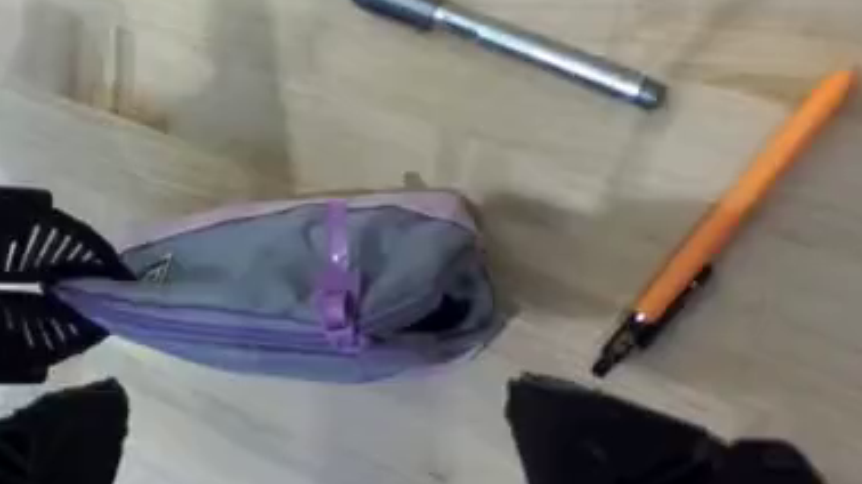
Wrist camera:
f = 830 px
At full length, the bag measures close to 18.6 cm.
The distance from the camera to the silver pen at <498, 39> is 34.2 cm.
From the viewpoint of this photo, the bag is 33.3 cm away.
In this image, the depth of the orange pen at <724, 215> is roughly 32.1 cm.
